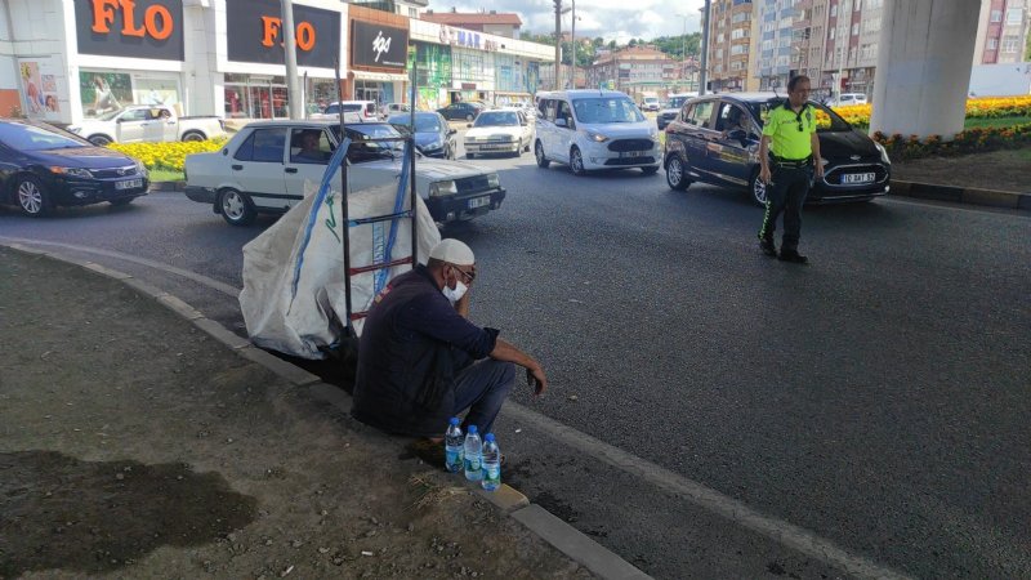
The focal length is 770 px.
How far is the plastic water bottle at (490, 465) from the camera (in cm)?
368.6
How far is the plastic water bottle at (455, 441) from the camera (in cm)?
382.4
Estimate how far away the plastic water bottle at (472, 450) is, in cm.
375.8
